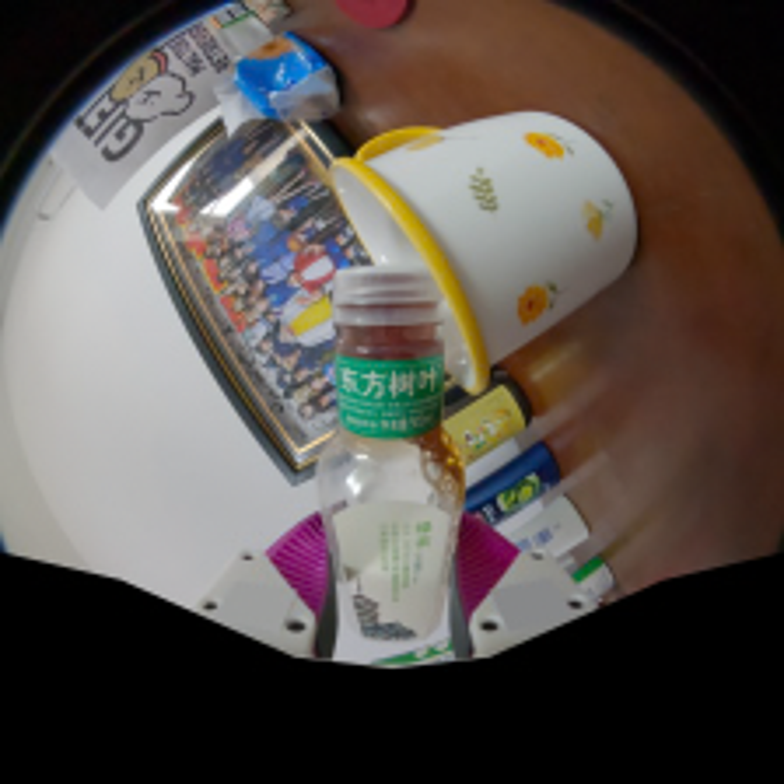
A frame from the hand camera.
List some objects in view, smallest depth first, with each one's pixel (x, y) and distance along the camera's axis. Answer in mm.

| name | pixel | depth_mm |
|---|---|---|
| white bucket | [519, 222] | 64 |
| blue plastic package | [523, 481] | 333 |
| framed group photo | [246, 229] | 350 |

